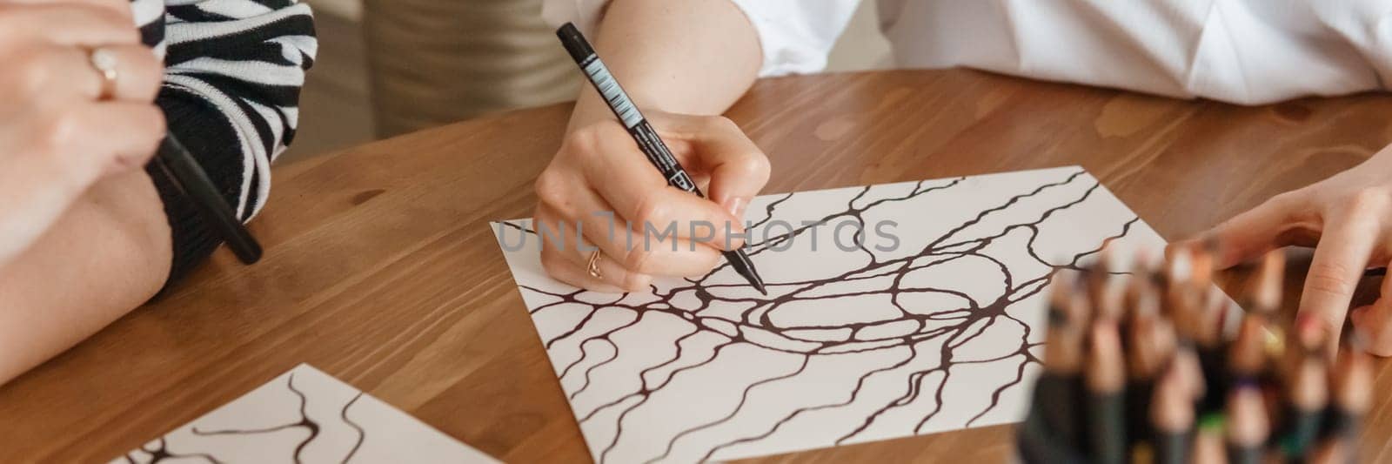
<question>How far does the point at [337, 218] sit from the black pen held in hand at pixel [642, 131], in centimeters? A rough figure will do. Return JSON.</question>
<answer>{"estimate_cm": 14}</answer>
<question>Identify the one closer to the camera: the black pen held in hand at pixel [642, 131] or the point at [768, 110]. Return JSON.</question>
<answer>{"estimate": "black pen held in hand at pixel [642, 131]"}</answer>
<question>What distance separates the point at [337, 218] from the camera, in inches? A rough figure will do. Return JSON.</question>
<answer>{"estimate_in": 30}</answer>
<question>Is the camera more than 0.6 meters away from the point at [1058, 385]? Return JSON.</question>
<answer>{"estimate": false}</answer>
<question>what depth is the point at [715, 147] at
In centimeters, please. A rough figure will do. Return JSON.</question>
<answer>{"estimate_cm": 73}</answer>
